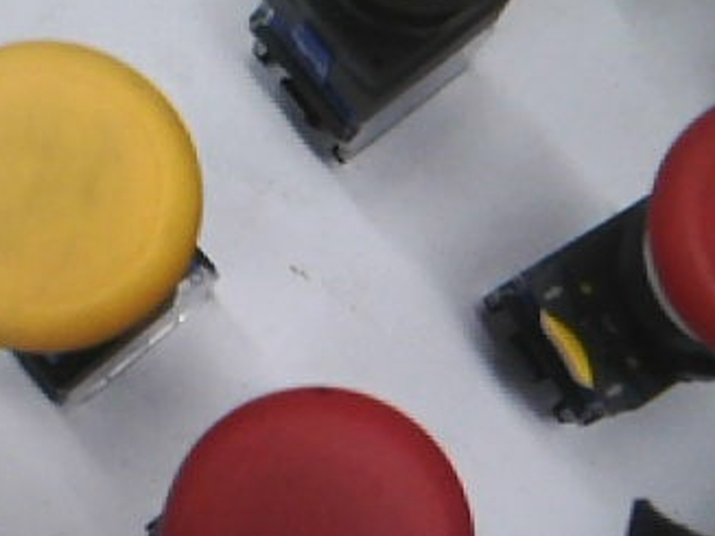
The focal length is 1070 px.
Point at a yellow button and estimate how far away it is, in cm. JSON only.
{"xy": [47, 189], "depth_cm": 12.9}
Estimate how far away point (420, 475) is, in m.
0.131
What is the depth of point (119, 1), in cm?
21.2
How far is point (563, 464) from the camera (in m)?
0.209
